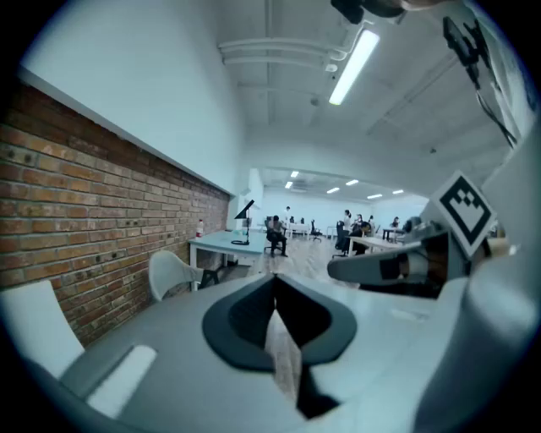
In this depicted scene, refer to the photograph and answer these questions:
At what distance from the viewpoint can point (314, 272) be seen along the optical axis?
2511 millimetres

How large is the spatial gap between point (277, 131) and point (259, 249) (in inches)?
102.60

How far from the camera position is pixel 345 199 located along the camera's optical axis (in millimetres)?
4884

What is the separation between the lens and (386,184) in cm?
255.7

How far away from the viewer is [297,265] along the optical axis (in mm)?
2892

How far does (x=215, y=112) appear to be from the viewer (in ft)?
3.700

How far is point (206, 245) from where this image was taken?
1.193m

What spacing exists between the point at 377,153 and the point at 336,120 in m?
1.397

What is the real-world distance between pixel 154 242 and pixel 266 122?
2955mm

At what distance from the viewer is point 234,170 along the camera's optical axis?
2158mm

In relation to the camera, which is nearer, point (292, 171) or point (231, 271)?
point (231, 271)

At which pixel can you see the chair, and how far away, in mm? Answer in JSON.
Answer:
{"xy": [174, 271], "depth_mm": 738}

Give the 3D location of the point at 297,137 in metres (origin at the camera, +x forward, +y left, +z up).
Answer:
(2.596, -0.579, 1.683)

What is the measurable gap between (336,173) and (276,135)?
1.581 m

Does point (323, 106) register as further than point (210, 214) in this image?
Yes

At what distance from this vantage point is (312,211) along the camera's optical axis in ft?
16.001

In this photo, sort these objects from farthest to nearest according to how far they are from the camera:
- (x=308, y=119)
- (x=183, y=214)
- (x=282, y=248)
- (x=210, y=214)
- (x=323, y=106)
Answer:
(x=282, y=248)
(x=308, y=119)
(x=323, y=106)
(x=210, y=214)
(x=183, y=214)

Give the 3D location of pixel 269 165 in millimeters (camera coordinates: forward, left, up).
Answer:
(2566, 45, 980)
